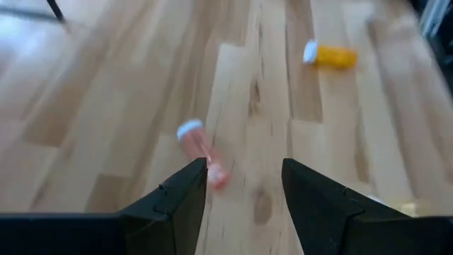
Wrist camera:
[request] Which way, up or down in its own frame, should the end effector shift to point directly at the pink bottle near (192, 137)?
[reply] down
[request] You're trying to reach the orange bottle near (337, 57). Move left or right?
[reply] right
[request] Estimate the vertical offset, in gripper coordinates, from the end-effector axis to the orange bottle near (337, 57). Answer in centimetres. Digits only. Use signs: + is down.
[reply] -4.3
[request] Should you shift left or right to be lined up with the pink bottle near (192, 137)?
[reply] left
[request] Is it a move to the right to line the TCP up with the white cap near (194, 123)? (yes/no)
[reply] No.
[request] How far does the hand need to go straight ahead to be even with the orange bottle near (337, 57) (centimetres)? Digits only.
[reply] 20.9
